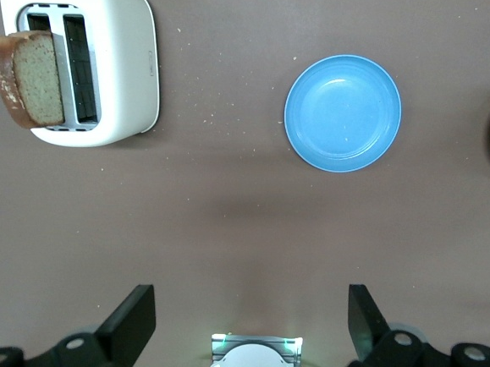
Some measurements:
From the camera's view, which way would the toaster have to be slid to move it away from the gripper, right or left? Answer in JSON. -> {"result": "left"}
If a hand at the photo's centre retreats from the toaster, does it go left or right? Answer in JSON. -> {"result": "right"}
